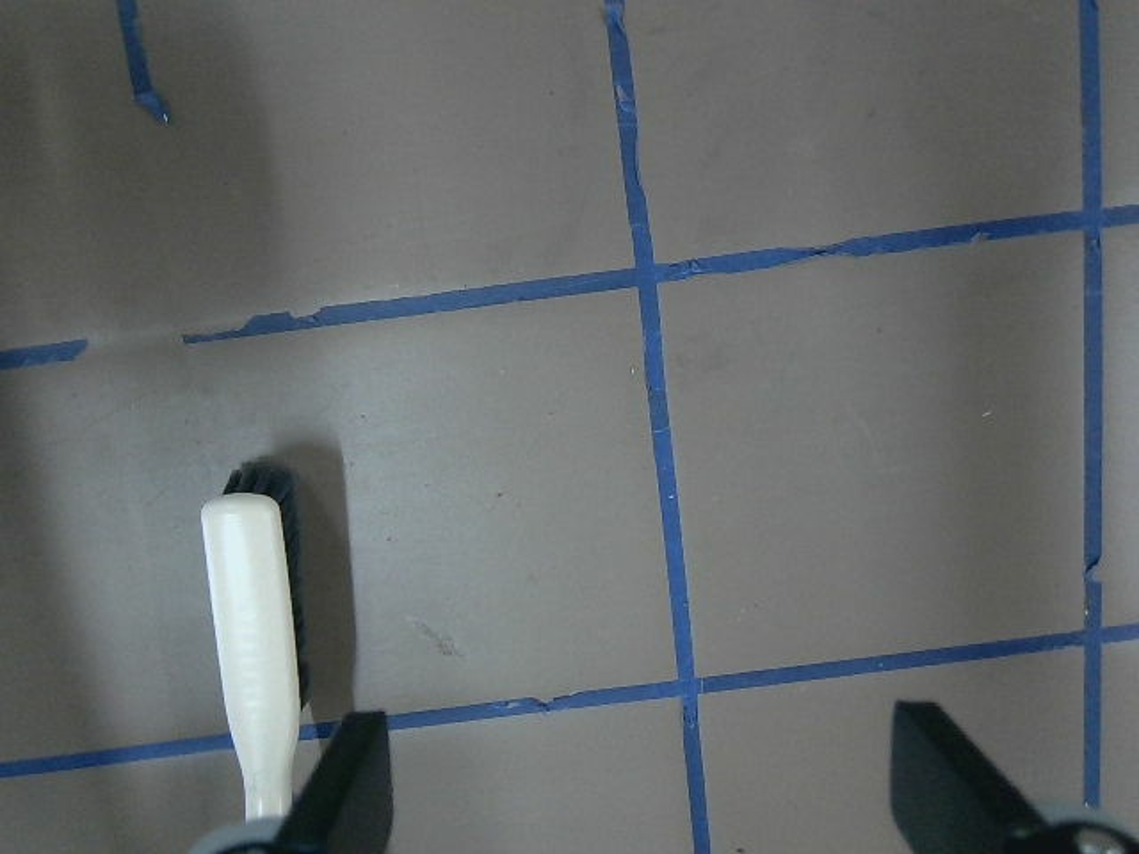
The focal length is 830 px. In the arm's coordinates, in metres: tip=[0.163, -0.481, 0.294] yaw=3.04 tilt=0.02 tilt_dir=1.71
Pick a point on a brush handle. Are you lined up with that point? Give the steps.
Brush handle: pixel (242, 534)
Where the gripper would land: (594, 463)
Error right in the image ≈ -0.174 m
Error up in the image ≈ -0.023 m
Image right, in the arm's axes = (cos(yaw), sin(yaw)) = (cos(3.04), sin(3.04)) = (-0.995, 0.101)
Image up, in the arm's axes = (-sin(yaw), cos(yaw)) = (-0.101, -0.995)
Move = error right × image right + error up × image up = -0.174 × (-0.995, 0.101) + (-0.023) × (-0.101, -0.995) = (0.175, 0.005) m
New position = tip + move = (0.163, -0.481) + (0.175, 0.005) = (0.338, -0.476) m
Distance to move = √(0.175² + 0.005²) = 0.175 m
Lined up (within 0.02 m)? 0.175 ≥ 0.02, so no
